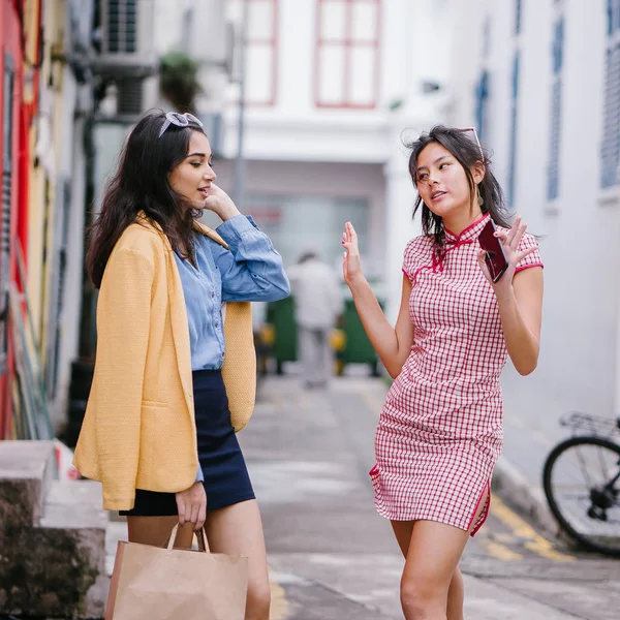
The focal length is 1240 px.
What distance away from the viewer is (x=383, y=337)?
154 inches

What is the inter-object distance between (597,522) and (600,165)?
3955 millimetres

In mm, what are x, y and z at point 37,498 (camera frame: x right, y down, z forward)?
(-1086, 752, 4934)

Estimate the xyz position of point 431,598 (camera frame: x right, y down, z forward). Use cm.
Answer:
(34, 82, 350)

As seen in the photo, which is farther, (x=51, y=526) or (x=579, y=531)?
(x=579, y=531)

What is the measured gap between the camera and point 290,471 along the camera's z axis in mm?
9938

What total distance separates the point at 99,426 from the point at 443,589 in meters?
1.08

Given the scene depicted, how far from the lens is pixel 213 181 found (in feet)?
11.8

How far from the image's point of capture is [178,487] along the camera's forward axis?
131 inches

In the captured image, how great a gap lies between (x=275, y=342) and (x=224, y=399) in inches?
655

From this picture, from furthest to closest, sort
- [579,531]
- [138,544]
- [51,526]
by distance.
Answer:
[579,531] > [51,526] > [138,544]

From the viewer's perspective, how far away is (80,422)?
33.2 ft

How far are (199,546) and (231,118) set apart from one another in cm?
2349

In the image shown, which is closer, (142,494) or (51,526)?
(142,494)

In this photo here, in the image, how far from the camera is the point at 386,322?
3.96 metres

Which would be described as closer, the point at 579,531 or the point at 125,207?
the point at 125,207

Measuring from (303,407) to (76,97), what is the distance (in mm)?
5018

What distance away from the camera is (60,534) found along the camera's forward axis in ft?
16.3

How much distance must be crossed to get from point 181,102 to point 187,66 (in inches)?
22.1

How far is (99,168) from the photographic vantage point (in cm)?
1218

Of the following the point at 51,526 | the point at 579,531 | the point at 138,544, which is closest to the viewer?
the point at 138,544

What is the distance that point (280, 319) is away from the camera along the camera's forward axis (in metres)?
20.2

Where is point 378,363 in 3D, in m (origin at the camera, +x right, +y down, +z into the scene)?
(1.17, 0.91, 21.08)
